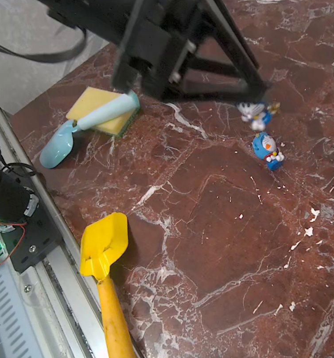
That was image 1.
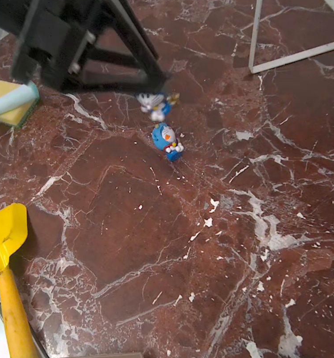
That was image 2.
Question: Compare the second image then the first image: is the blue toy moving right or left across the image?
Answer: right

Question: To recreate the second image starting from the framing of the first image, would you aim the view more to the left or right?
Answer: right

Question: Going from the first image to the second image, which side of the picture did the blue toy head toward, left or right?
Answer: left

